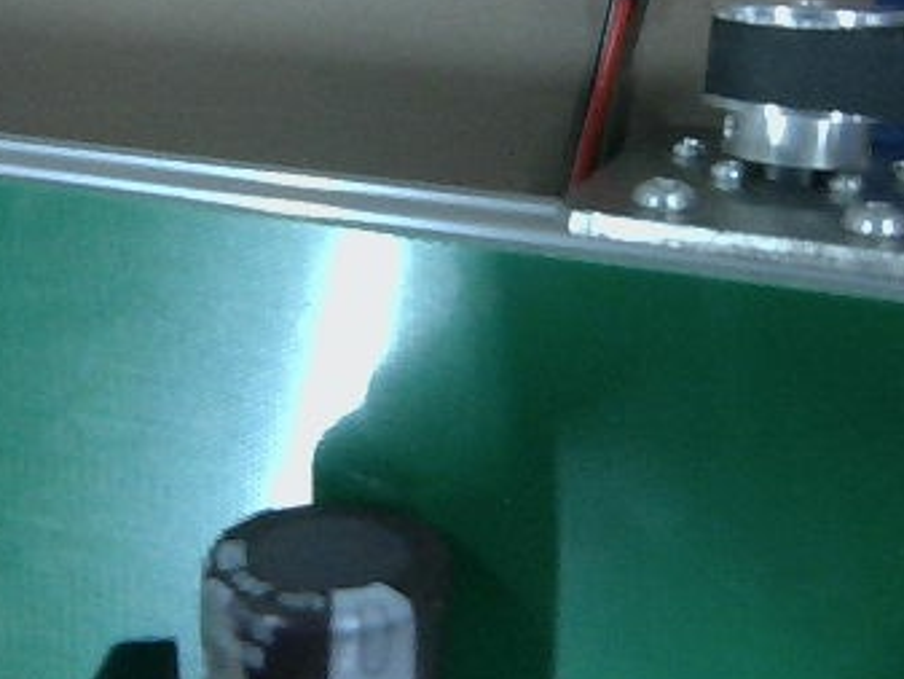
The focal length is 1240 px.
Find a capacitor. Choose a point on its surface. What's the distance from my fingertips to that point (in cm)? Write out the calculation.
Where the fingertips would meet: at (553, 657), depth ~ 16.0 cm
Capacitor: at (325, 599), depth ~ 13.7 cm
Forward = object depth - fingertip depth = 13.7 - 16.0 = -2.3 cm
Right of the fingertips ~ -2.7 cm
Down from the fingertips ~ -1.5 cm
Distance = sqrt(forward**2 + right**2 + down**2) = sqrt((-2.3)**2 + (-2.7)**2 + (-1.5)**2) = 3.9 cm
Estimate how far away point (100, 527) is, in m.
0.18
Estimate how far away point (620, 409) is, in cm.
14.9
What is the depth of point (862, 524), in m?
0.14
